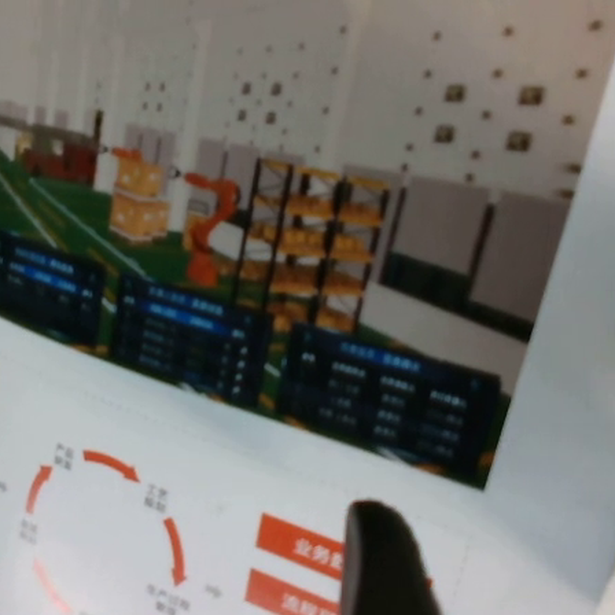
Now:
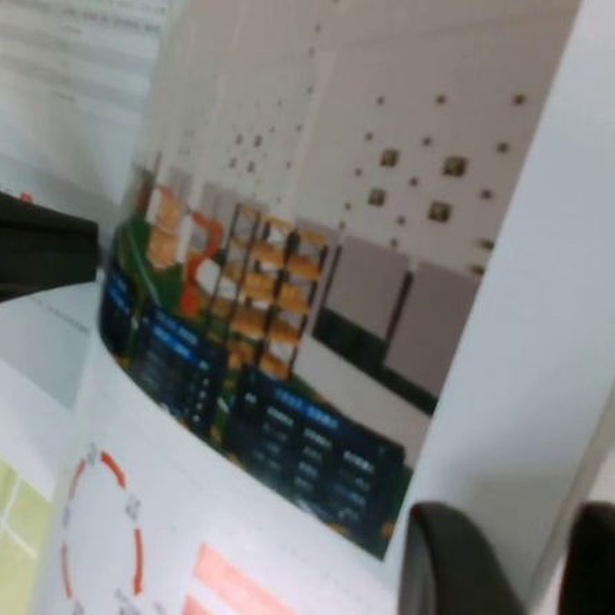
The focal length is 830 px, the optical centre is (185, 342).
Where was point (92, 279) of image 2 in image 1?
out of view
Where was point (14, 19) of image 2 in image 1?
out of view
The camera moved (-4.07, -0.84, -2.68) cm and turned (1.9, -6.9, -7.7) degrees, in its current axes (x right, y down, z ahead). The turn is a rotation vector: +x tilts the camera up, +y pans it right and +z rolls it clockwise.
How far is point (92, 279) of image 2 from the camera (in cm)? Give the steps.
Match in image 1: out of view, so can't triangulate
Estimated depth ≈ 31.1 cm
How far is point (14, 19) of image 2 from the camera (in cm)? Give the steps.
Match in image 1: out of view, so can't triangulate
Estimated depth ≈ 34.8 cm
